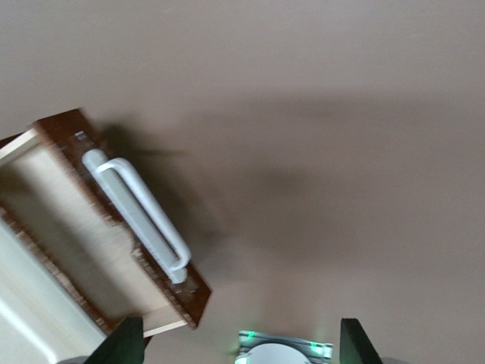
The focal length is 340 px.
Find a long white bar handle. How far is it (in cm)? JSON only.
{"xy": [141, 216], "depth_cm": 42.1}
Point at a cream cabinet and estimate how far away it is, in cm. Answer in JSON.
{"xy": [12, 298], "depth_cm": 38.5}
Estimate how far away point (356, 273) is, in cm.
60.2
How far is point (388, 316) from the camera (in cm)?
63.7
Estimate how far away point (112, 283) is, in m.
0.489
